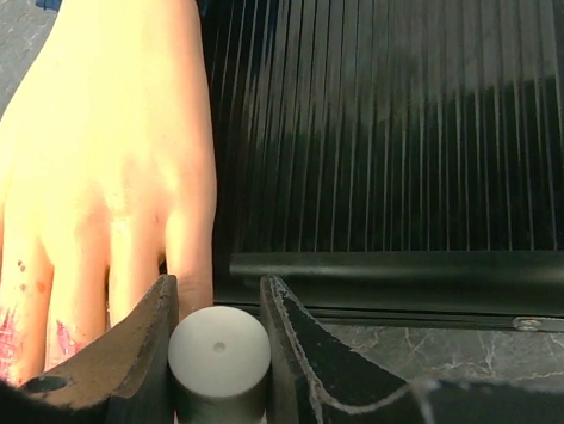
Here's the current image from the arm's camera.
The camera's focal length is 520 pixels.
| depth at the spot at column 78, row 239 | 5.8in. |
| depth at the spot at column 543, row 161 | 5.6in. |
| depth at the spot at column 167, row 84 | 6.3in. |
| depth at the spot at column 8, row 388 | 1.4in. |
